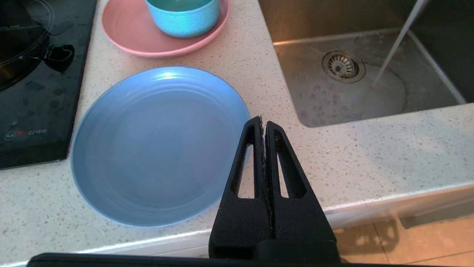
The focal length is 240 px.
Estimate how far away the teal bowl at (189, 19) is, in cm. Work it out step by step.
True span ~ 9.5 cm
Opposite edges: (153, 19), (217, 19)
Span in pixels = 217 - 153 = 64 px
Distance from the camera = focal length * true span / span in pixels = 240 * 9.5 / 64 = 35.6 cm
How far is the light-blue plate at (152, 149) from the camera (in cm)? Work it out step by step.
True span ~ 20.3 cm
Opposite edges: (126, 224), (183, 66)
Span in pixels = sqrt((183 - 126)**2 + (224 - 66)**2) = 168 px
Distance from the camera = focal length * true span / span in pixels = 240 * 20.3 / 168 = 29.0 cm
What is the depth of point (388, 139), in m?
0.30
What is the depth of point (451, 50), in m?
0.61
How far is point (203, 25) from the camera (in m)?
0.36
